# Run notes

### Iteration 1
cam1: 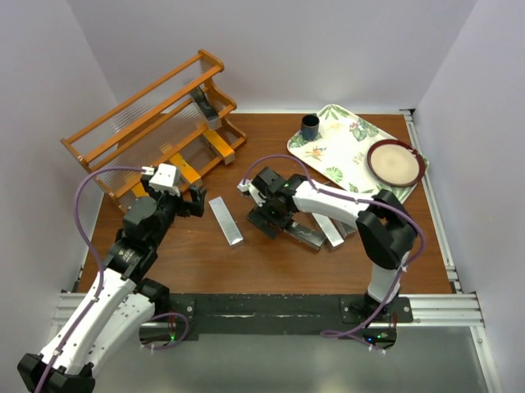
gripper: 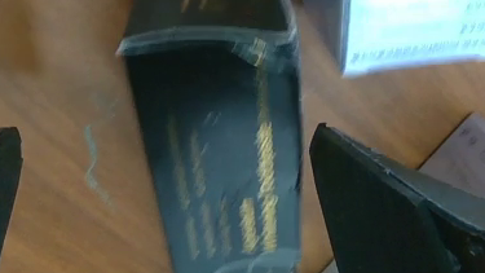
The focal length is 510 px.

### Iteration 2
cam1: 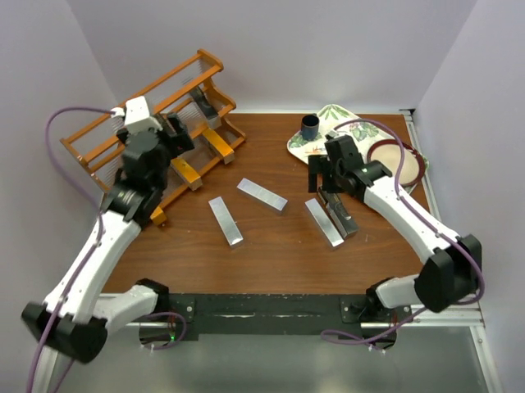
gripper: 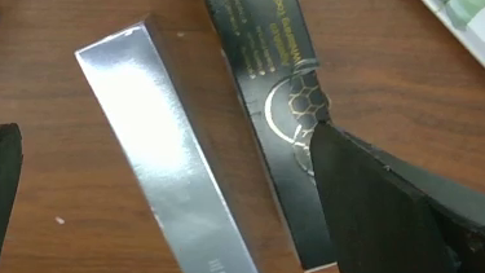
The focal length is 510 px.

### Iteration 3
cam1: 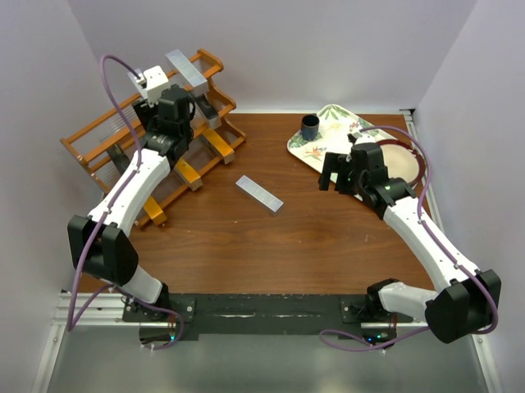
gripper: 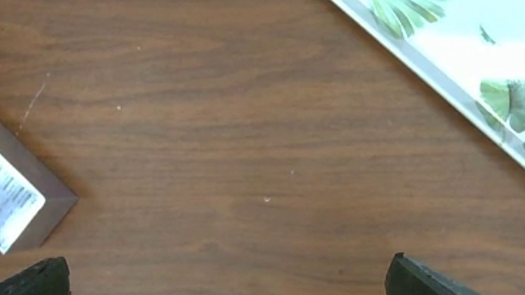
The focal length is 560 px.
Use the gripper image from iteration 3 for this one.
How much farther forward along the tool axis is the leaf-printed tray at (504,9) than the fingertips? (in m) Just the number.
0.175
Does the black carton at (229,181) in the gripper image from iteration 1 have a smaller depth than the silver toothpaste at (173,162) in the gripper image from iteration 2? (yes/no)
yes
